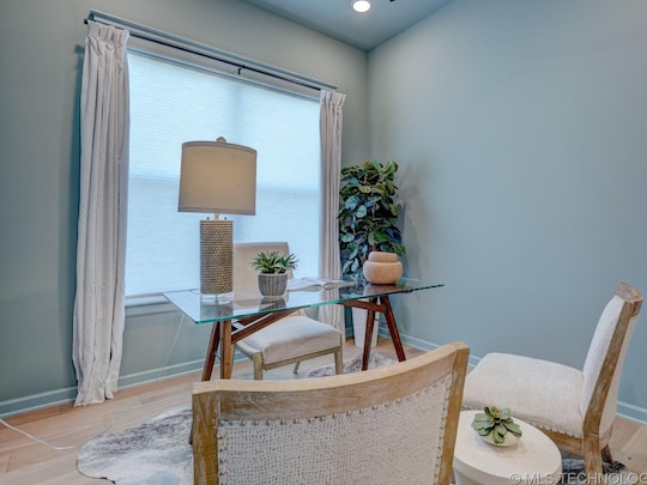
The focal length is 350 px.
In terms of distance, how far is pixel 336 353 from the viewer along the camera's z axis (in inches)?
83.3

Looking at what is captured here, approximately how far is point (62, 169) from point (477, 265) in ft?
9.27

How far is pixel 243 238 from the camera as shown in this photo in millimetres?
2910

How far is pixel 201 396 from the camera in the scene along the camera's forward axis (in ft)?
1.48

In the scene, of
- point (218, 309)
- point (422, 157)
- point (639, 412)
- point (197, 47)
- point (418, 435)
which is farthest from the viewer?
point (422, 157)

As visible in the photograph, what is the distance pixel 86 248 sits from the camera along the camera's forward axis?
2.17 m

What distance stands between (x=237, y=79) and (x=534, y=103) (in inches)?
86.3

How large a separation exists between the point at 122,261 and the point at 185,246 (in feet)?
1.46

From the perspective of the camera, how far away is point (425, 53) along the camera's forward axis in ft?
9.93

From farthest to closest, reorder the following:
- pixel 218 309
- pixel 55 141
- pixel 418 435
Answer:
1. pixel 55 141
2. pixel 218 309
3. pixel 418 435

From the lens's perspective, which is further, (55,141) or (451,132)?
(451,132)

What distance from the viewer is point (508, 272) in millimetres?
2439

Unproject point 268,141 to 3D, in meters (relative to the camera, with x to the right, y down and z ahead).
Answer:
(-0.45, -0.86, 3.02)

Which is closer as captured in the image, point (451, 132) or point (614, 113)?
point (614, 113)

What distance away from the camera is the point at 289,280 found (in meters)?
2.24

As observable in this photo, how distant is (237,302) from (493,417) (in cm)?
113

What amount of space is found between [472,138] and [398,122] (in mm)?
844

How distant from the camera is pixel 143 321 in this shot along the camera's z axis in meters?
2.48

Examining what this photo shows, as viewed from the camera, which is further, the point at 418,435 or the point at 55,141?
the point at 55,141

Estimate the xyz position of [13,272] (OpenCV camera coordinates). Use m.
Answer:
(-1.72, 0.17, 2.09)

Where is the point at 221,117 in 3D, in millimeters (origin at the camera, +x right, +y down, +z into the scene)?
(-782, -965, 2767)

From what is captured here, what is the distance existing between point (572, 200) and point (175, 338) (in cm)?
282

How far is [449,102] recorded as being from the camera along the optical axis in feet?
9.28
